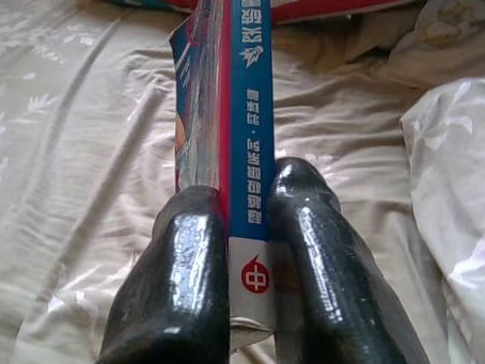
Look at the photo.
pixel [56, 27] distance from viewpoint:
91.1 cm.
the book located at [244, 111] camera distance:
9.3 cm.
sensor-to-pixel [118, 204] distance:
53.1 cm.
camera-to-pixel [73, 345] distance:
38.7 cm.
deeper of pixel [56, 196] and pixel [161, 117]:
Pixel [161, 117].
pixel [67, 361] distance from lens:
37.6 cm.
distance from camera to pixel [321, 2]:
73.8 cm.
